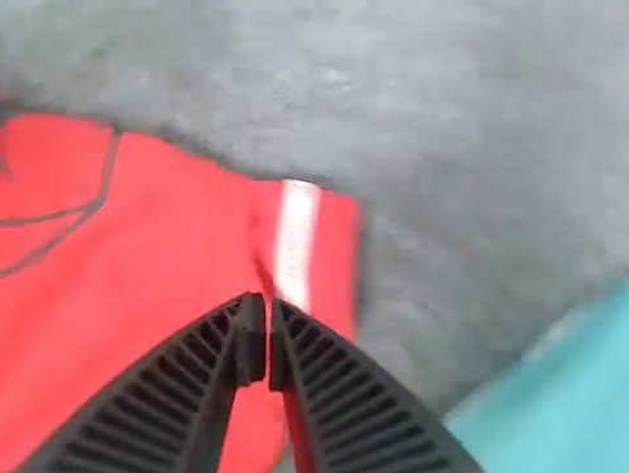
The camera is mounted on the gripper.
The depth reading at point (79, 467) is 8 cm.
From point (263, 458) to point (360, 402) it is 16 cm.
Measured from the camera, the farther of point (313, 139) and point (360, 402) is point (313, 139).
